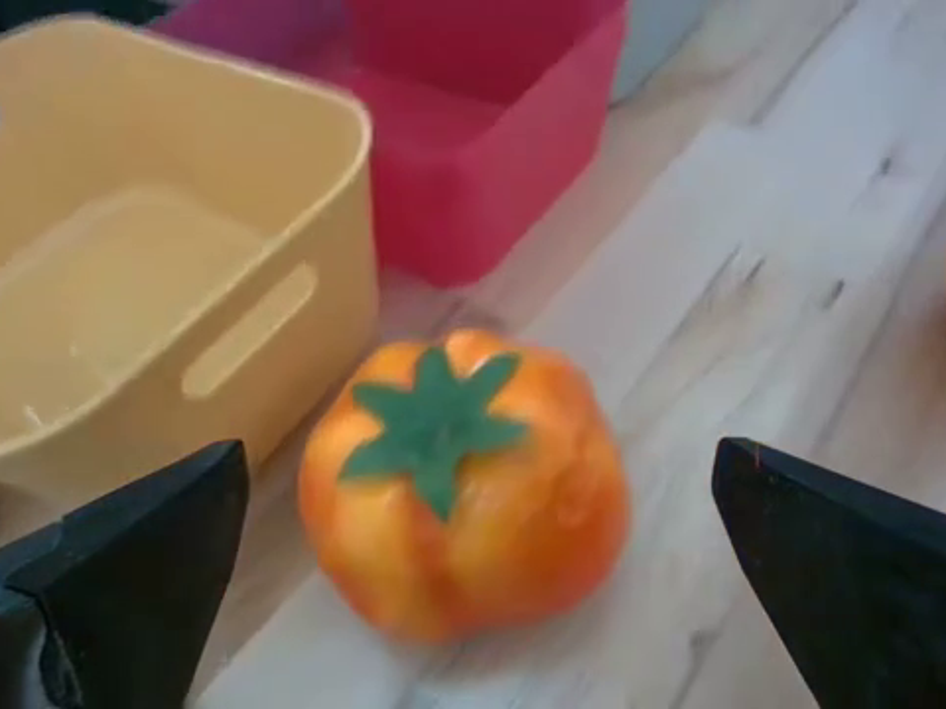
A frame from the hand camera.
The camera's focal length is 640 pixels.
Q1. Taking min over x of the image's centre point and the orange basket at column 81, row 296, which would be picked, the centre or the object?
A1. The object.

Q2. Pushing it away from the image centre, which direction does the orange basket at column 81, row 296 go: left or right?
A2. Left.

